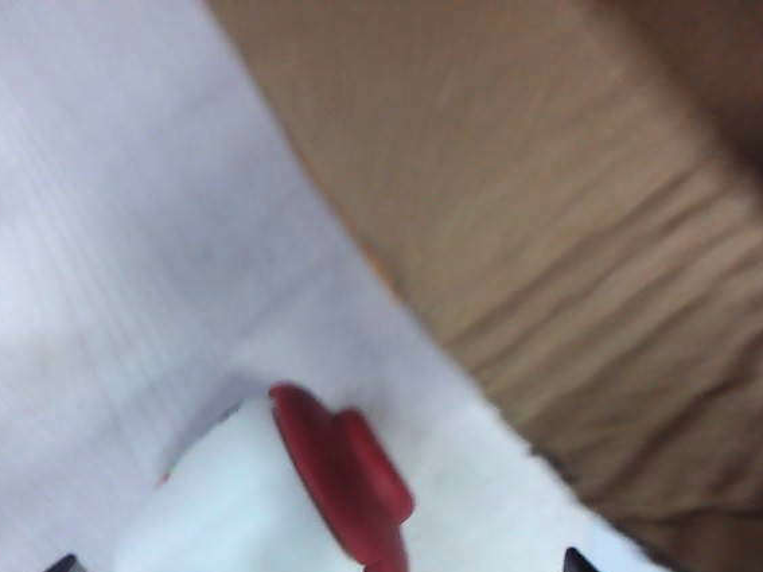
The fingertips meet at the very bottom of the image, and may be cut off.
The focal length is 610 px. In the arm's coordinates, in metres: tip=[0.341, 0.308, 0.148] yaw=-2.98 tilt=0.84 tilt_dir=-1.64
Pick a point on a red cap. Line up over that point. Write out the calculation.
Red cap: at (361, 497)
Spot straight below the gripper: (292, 532)
Offset right in the image ≈ 0.019 m
Offset up in the image ≈ 0.008 m
Image right, in the arm's axes = (cos(yaw), sin(yaw)) = (cos(-2.98), sin(-2.98)) = (-0.987, -0.161)
Image up, in the arm's axes = (-sin(yaw), cos(yaw)) = (0.161, -0.987)
Move = offset right × image right + offset up × image up = 0.019 × (-0.987, -0.161) + 0.008 × (0.161, -0.987) = (-0.017, -0.011) m
Target = tip + move = (0.341, 0.308) + (-0.017, -0.011) = (0.324, 0.297) m
Length of the move = √((-0.017)² + (-0.011)²) = 0.02025 m
Already lined up (within 0.02 m)? 0.02025 ≥ 0.02, so no
